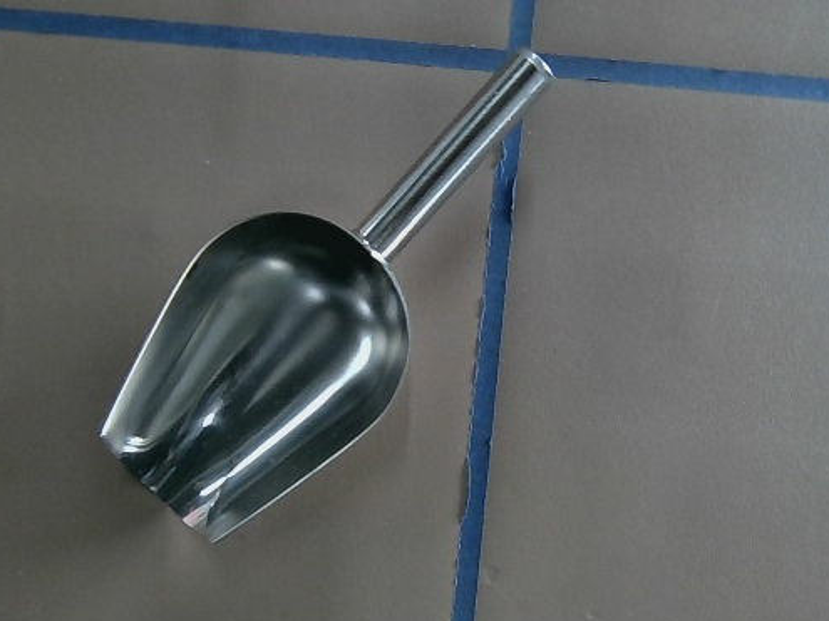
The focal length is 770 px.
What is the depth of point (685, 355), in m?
0.347
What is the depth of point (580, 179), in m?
0.346
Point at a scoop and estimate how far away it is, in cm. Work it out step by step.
Position in the image: (272, 360)
Endpoints: (142, 482), (550, 73)
Size in pixels = sqrt((550 - 142)**2 + (482 - 73)**2) = 578 px
Actual size ~ 23.6 cm
Depth = focal length * actual size / size in pixels = 770 * 23.6 / 578 = 31.4 cm
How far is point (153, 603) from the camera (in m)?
0.351
